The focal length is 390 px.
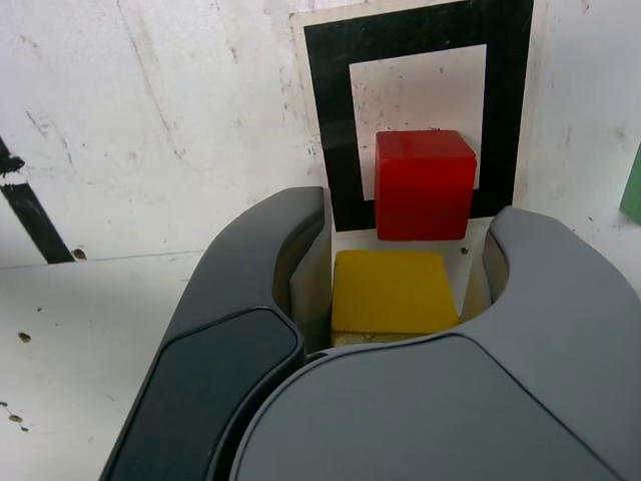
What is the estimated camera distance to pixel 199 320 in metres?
0.077

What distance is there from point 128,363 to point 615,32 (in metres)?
0.354

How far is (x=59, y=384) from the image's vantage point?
32.1 centimetres

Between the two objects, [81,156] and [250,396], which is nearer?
[250,396]

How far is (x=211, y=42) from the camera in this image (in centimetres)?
17.6

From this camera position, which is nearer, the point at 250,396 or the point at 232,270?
the point at 250,396

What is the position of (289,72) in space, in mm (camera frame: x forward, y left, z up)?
(181, 13, 78)

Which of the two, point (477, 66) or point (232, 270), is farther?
point (477, 66)

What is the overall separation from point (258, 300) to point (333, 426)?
0.031 metres

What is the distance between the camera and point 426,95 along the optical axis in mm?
182

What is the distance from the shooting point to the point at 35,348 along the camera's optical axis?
0.979ft

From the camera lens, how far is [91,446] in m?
0.369

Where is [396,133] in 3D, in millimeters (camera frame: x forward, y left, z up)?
(188, -38, 52)

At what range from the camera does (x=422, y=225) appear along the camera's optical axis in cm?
17.3

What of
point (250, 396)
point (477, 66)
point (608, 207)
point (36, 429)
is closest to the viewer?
point (250, 396)

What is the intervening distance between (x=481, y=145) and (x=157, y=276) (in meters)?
0.206

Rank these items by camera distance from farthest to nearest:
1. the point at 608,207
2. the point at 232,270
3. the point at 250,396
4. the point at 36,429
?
the point at 36,429, the point at 608,207, the point at 232,270, the point at 250,396

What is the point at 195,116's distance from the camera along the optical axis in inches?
7.66

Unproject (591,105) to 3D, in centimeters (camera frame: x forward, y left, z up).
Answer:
(17.9, -12.7, 6.2)

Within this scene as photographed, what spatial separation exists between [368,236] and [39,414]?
342 millimetres

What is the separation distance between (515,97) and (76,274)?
27.6 cm

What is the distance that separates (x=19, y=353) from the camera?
303 mm

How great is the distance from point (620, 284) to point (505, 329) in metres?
0.027
